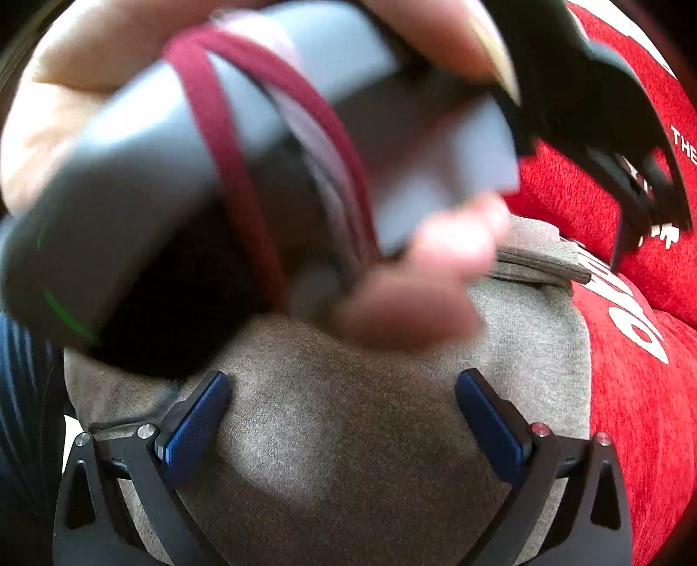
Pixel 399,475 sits 0.085 m from the camera.
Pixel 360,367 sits 0.119 m from the camera.
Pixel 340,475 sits 0.086 m from the camera.
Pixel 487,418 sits 0.077 m from the camera.
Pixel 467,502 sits 0.073 m from the camera.
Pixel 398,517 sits 0.073 m from the camera.
